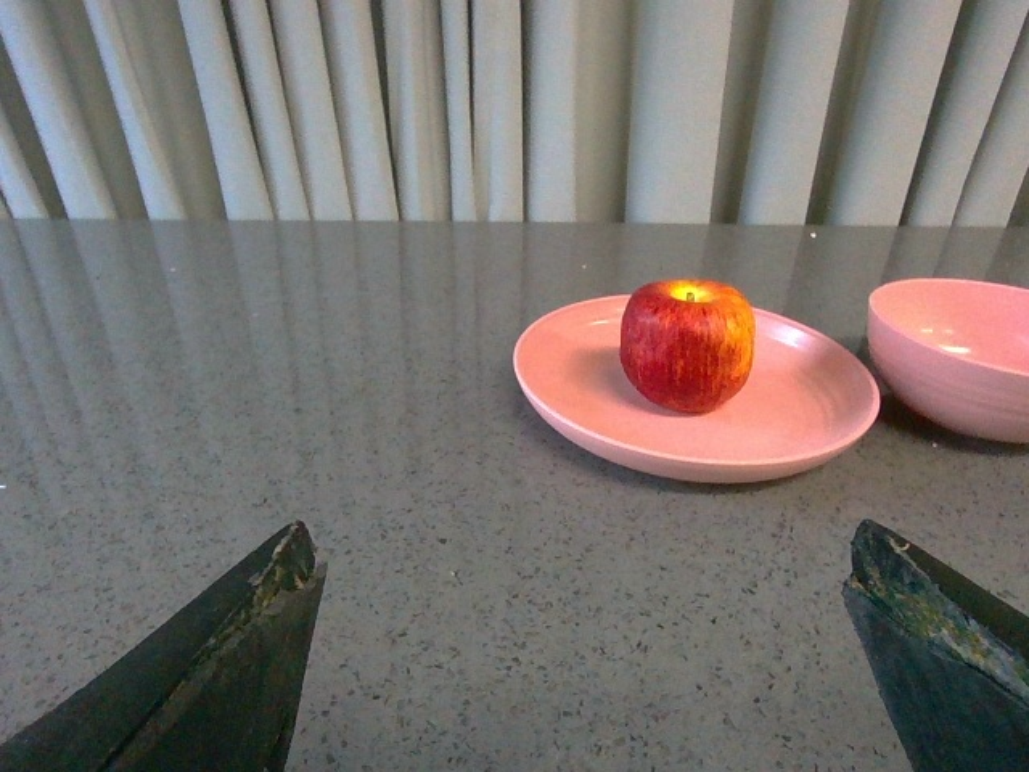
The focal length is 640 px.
Operator: How wide must the gripper open to fit around the apple?
(1) 67 mm
(2) 43 mm
(3) 164 mm
(4) 105 mm
Robot: 1
Operator: Find the depth of the bowl.
(1) 299 mm
(2) 506 mm
(3) 176 mm
(4) 104 mm
Robot: 1
Operator: How far does the camera sit from the apple?
(1) 594 mm
(2) 315 mm
Robot: 2
Operator: Could you estimate how far the plate is from the camera?
(1) 706 mm
(2) 353 mm
(3) 1411 mm
(4) 177 mm
Robot: 2
